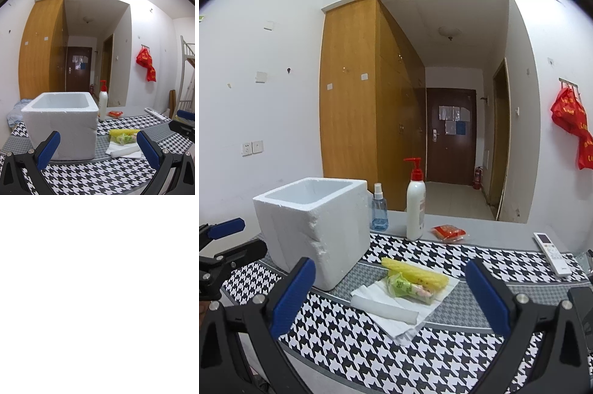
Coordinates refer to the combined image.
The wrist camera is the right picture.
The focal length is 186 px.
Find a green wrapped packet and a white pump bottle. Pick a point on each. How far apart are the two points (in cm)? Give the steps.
Green wrapped packet: pixel (409, 289), depth: about 26.9 cm
White pump bottle: pixel (416, 206), depth: about 42.7 cm
Difference across the image: about 13.4 cm
Depth difference = 42.7 - 26.9 = 15.8 cm
Straight-line distance = sqrt(difference across the image^2 + depth difference^2) = sqrt(13.4^2 + 15.8^2) = 20.7 cm
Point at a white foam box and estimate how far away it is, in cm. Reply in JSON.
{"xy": [316, 230], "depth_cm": 25.4}
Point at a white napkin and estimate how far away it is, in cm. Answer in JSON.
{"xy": [405, 306], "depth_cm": 26.5}
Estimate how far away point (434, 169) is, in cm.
381.6
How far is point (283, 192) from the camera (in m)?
0.359
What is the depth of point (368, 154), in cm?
152.1
